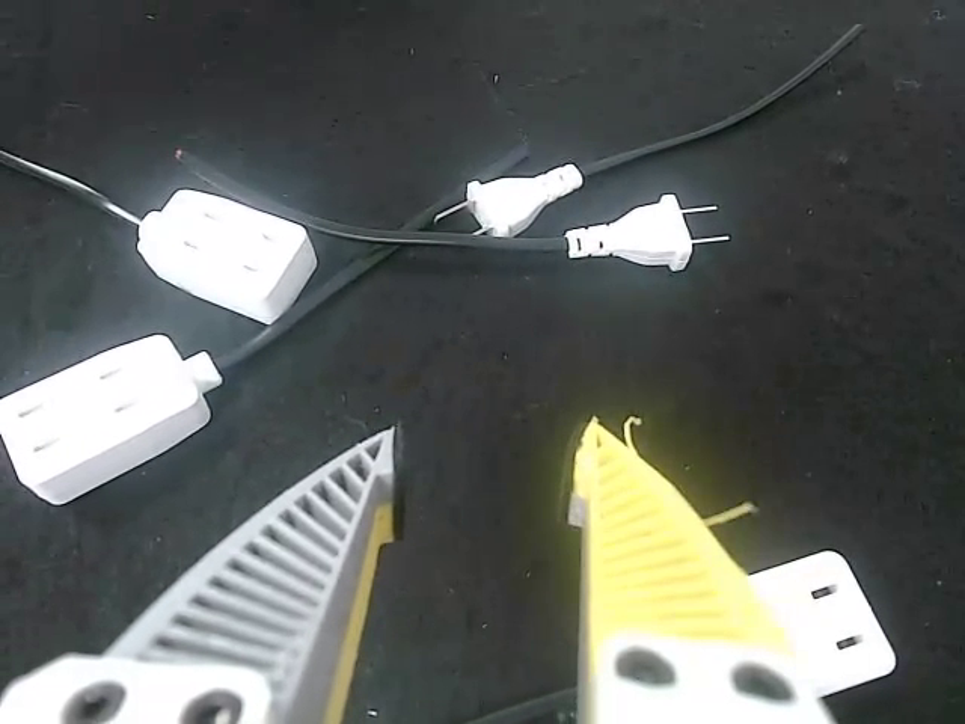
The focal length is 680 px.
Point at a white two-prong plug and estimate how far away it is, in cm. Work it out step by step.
Pixel: (504, 204)
Edges: (506, 178), (515, 233)
Size in the image = √((515 - 506)² + (233 - 178)²) = 56 px
Actual size ≈ 2.0 cm
Depth = focal length × actual size / size in the image = 680 × 2.0 / 56 = 24.3 cm
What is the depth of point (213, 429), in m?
0.204
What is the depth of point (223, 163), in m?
0.253
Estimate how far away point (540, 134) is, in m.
0.256
